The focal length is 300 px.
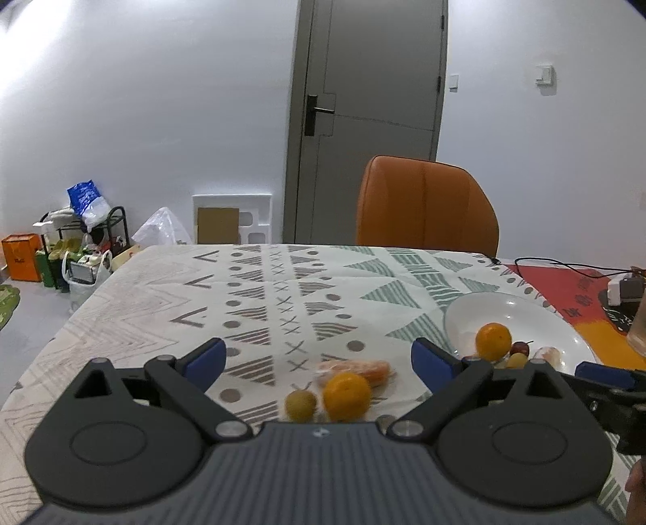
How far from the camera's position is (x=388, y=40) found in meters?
1.330

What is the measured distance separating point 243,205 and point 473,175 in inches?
49.60

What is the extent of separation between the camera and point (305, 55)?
1331 millimetres

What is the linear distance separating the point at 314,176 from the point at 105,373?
1.674 m

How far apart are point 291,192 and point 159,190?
0.797 meters

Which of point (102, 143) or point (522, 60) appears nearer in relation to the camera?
point (522, 60)

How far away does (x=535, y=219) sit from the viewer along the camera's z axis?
93.9 cm

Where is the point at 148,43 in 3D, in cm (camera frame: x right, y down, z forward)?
(-98.3, -129.6, 112.8)

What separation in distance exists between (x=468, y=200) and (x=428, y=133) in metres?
1.024

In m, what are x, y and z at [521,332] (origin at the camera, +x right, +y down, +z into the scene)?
(0.261, 0.082, 0.320)

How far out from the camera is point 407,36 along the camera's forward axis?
4.337 ft

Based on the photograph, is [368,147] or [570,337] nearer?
[570,337]

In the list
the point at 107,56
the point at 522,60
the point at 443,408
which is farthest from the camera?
the point at 107,56

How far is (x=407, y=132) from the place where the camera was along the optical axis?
5.228 feet

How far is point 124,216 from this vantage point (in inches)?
60.30

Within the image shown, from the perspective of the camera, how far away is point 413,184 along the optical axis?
31.15 inches

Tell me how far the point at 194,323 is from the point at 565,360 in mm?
444

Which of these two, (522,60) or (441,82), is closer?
(522,60)

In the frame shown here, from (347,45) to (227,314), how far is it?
1657 mm

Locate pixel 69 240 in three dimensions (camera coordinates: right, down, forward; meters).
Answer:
(-1.653, -0.192, 1.460)

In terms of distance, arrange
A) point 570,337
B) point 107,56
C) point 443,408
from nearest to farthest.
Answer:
point 443,408 → point 570,337 → point 107,56

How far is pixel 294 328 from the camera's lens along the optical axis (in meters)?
0.315

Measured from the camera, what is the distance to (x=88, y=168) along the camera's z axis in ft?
4.555
